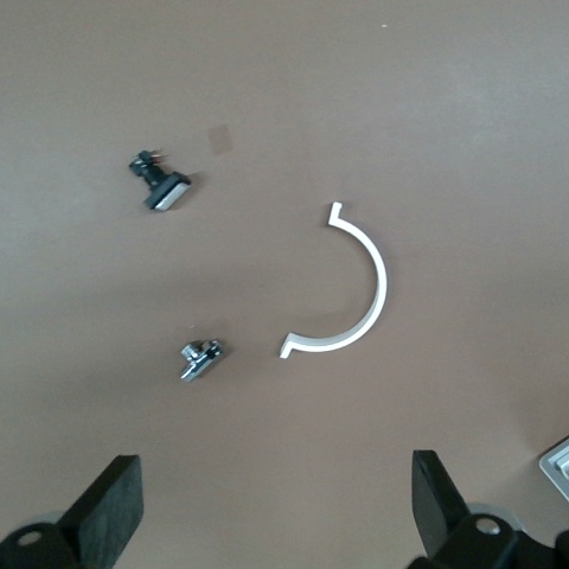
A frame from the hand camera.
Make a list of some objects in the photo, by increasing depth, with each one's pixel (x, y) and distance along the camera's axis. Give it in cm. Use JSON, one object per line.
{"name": "black plastic connector", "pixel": [165, 189], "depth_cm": 50.3}
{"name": "white curved plastic part", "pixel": [293, 340], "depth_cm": 55.3}

